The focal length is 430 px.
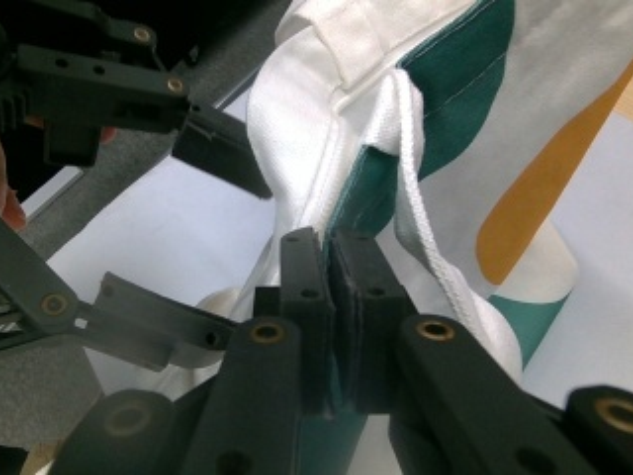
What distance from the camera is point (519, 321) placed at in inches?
11.73

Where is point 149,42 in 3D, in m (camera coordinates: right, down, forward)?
(-0.060, -0.070, 0.149)

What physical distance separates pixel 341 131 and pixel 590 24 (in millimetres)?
87

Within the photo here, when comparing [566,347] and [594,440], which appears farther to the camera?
[566,347]

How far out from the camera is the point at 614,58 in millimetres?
145

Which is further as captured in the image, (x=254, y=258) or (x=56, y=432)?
(x=56, y=432)

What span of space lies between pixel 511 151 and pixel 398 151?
7.1 cm

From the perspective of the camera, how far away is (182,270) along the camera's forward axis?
0.421 m

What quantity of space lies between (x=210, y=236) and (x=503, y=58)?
0.347 metres

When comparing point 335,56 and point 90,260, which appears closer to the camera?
point 335,56

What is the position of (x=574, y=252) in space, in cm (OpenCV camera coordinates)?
(19.5, 1.1, 33.9)

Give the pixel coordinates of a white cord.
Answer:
(410, 187)

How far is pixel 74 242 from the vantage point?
0.475 metres

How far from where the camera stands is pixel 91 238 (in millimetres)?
470

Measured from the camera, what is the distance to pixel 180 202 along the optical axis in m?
0.454

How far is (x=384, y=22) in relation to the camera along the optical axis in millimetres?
105

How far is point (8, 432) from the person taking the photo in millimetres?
1167

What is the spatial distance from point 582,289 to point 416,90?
304mm
